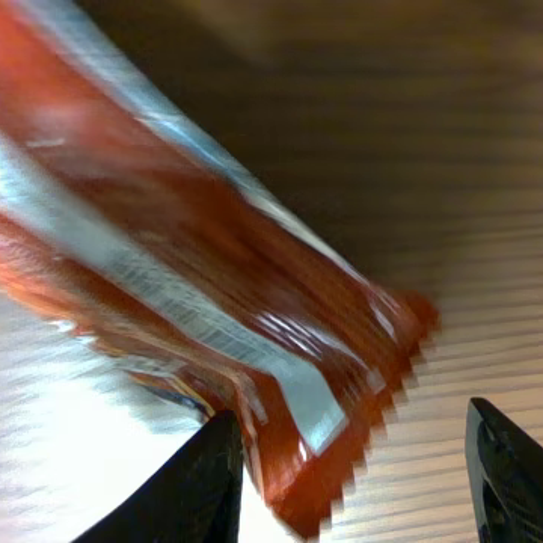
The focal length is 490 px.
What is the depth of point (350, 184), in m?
0.10
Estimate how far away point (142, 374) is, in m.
0.10
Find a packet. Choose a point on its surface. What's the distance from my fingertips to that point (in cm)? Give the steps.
Where the fingertips would meet: pixel (339, 449), depth ≈ 9.5 cm
Packet: pixel (46, 178), depth ≈ 8.4 cm
Ahead = object depth - fingertip depth = 8.4 - 9.5 = -1.1 cm
Right of the fingertips ≈ -5.1 cm
Down from the fingertips ≈ -5.1 cm
Total distance = √(ahead² + right² + down²) = √((-1.1)² + (-5.1)² + (-5.1)²) = 7.3 cm
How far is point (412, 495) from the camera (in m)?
0.12
